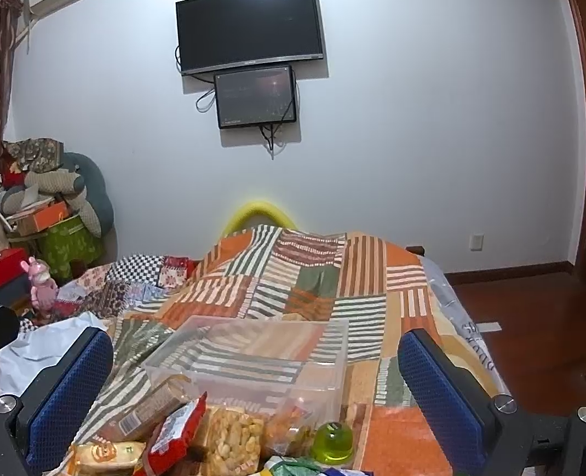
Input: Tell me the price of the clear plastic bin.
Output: Can't tell from the photo.
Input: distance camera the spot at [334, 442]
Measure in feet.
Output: About 1.0 feet.
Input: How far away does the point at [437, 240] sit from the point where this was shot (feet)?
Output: 6.0 feet, roughly.
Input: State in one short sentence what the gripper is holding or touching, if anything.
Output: The gripper's jaws are open and don't appear to be holding anything.
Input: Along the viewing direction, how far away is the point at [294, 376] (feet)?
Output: It's about 1.6 feet away.
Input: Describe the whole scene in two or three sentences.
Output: A bed or similar surface with a striped, patterned cover stands against a pale wall, with a clear plastic bin and an assortment of packaged items and a round green object near the front. Two dark screens are mounted on the wall above, and soft toys and other items are piled on the left. The floor on the right is dark reddish brown, and two dark gripper fingers show at the lower edges.
